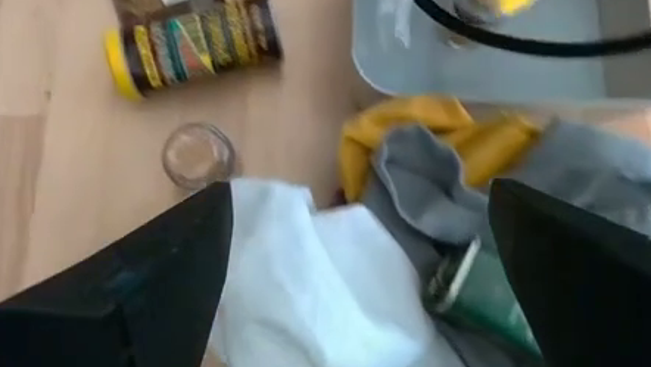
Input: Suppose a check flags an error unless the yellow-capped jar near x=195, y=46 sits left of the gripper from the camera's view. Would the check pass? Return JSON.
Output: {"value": "yes"}
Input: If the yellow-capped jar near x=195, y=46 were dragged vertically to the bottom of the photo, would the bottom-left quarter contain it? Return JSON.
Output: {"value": "yes"}
